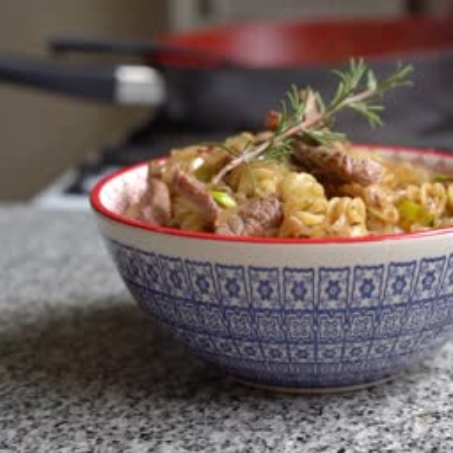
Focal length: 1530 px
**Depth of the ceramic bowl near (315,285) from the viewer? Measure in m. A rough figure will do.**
0.54 metres

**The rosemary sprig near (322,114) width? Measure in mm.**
23 millimetres

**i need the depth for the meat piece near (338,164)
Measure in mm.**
577 millimetres

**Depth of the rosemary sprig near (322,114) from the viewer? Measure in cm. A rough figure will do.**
60 centimetres

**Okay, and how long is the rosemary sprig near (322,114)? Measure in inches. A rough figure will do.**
4 inches

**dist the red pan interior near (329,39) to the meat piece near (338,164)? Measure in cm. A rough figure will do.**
61 centimetres

